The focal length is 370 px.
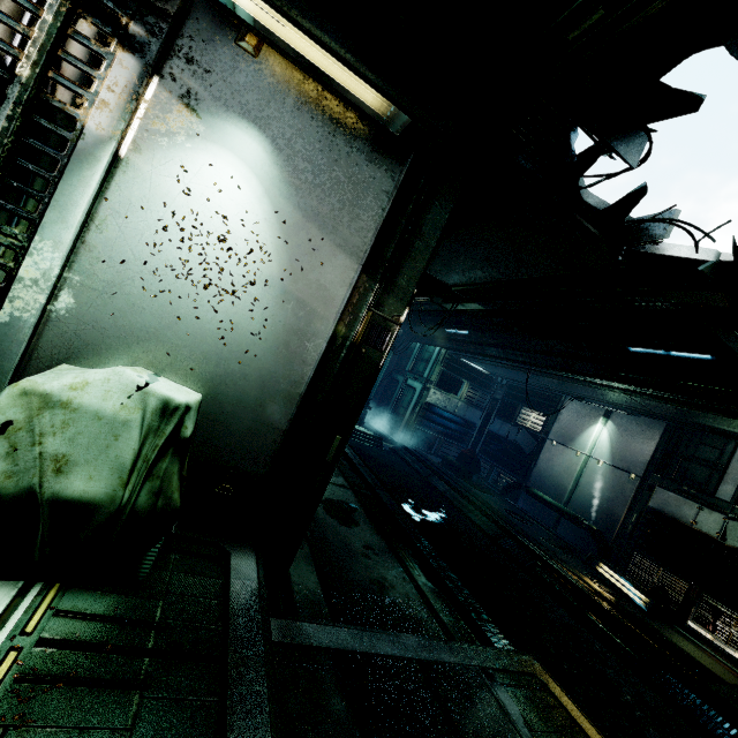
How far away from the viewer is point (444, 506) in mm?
10891

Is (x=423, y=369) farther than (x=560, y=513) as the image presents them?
Yes

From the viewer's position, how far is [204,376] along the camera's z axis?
248 centimetres

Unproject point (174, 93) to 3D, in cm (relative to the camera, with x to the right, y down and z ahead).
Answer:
(-115, -163, 219)

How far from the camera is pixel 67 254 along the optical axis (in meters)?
2.14

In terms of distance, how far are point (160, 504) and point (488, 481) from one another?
15024 millimetres

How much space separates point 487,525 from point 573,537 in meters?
3.69

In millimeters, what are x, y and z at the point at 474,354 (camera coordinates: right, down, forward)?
(3842, -525, 13438)

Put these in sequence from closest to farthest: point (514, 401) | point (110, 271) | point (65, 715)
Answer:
point (65, 715), point (110, 271), point (514, 401)

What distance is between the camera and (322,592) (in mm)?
3699

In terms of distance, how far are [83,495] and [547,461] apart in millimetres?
14014

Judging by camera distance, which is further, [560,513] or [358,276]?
[560,513]

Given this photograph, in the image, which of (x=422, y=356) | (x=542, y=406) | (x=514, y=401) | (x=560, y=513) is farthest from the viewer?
(x=422, y=356)

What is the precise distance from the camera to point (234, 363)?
2.54 m

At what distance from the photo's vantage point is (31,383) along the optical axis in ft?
5.41

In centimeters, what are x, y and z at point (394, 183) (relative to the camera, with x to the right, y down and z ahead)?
(19, -136, 272)

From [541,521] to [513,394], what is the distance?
534cm

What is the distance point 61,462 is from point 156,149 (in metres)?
1.82

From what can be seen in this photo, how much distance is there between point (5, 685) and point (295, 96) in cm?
318

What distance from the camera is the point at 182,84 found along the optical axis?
2195 millimetres

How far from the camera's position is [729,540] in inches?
328

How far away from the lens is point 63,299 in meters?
2.16

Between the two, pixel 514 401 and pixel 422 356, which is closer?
pixel 514 401
